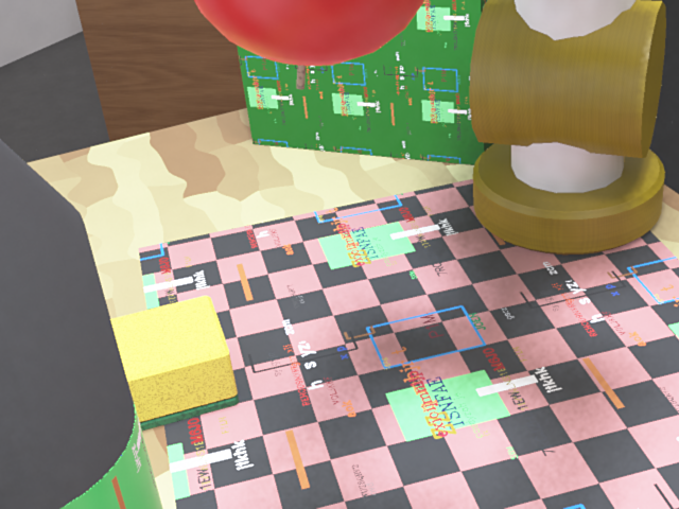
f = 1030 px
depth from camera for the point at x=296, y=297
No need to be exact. Its depth is about 0.69 meters.
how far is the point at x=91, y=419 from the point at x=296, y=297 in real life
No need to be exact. I'd say 0.36 meters.
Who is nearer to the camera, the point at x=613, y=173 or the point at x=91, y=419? The point at x=91, y=419 sits closer.
